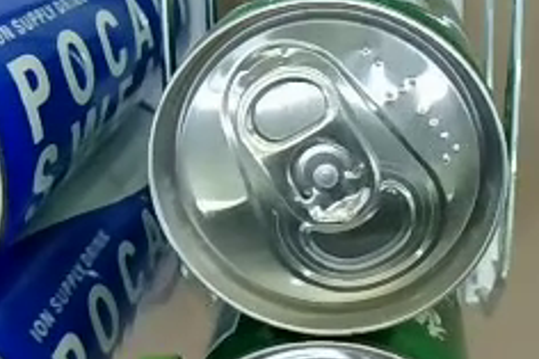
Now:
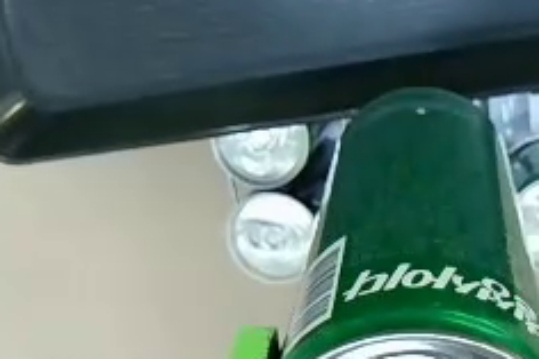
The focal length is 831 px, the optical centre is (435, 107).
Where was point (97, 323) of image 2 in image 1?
out of view
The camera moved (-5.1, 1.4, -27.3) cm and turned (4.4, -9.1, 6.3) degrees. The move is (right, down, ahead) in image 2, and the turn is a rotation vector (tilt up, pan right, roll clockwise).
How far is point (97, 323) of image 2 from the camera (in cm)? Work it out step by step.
Match in image 1: out of view, so can't triangulate
Depth by eye ~ 59.8 cm
